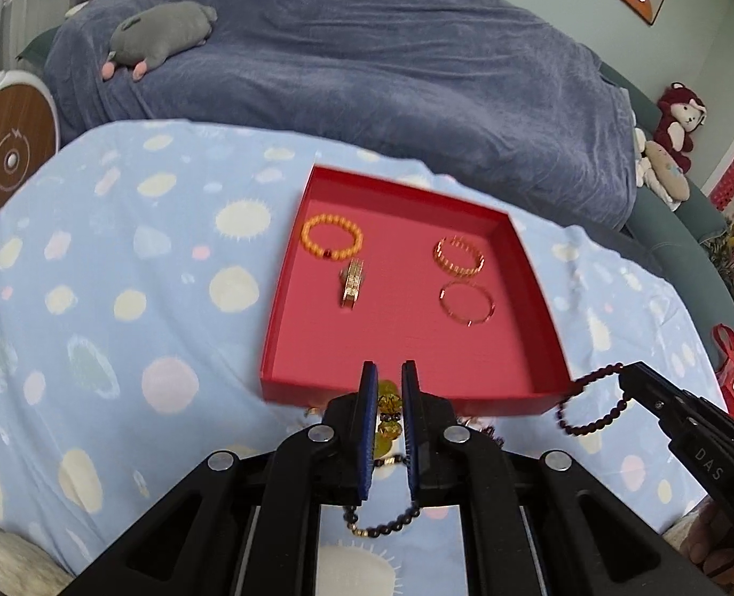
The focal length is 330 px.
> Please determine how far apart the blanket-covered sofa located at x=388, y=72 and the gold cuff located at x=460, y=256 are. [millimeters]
912 mm
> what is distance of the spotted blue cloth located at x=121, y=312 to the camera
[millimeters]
222 mm
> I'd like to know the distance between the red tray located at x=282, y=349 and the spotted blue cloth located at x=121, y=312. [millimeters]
147 mm
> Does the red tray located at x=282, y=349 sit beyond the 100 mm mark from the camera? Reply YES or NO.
YES
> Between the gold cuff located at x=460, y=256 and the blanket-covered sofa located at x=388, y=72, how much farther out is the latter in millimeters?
561 mm
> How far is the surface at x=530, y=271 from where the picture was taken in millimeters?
309 mm
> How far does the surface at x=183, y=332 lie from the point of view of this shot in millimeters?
231 mm
